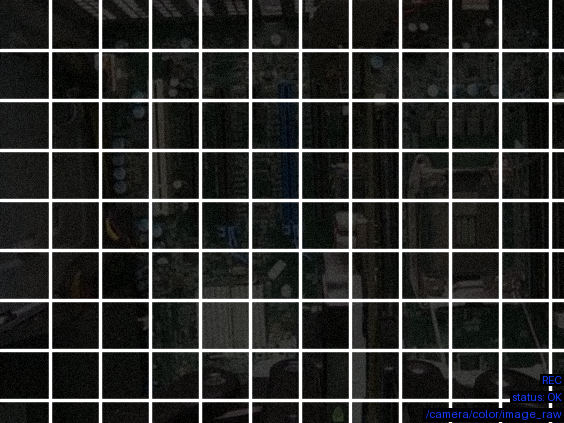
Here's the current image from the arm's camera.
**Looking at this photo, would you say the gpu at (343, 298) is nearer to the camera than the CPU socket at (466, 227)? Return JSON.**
{"value": true}

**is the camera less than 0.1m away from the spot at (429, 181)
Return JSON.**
{"value": false}

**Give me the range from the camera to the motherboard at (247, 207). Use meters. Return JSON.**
{"value_m": 0.317}

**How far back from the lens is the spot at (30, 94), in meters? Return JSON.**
{"value_m": 0.242}

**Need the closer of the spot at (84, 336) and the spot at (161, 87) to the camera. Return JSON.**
{"value": "spot at (84, 336)"}

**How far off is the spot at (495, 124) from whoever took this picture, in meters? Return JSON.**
{"value_m": 0.303}

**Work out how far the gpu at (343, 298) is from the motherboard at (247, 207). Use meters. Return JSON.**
{"value_m": 0.187}

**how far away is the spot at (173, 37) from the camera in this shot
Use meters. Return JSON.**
{"value_m": 0.311}

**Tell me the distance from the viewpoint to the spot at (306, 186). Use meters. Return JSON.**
{"value_m": 0.313}

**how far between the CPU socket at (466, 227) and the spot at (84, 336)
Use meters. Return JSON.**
{"value_m": 0.234}

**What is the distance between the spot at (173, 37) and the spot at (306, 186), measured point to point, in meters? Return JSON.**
{"value_m": 0.131}

